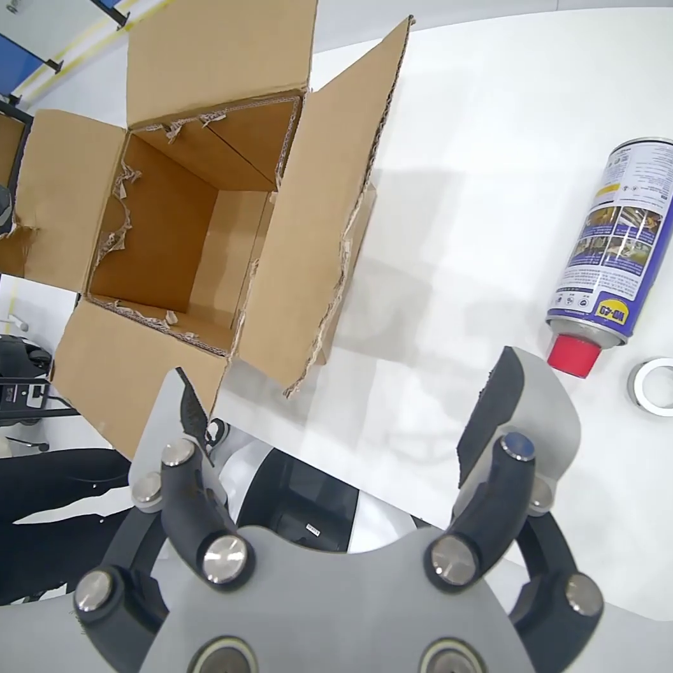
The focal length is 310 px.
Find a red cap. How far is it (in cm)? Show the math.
Pixel: (574, 356)
Endpoints: (552, 347), (593, 363)
Apparent size = sqrt((593 - 552)^2 + (363 - 347)^2) = 44 px
True size: about 3.6 cm
Distance = focal length * true size / apparent size = 310 * 3.6 / 44 = 25.4 cm
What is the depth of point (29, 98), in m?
2.840
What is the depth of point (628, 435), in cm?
26.2
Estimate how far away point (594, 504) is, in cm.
26.8
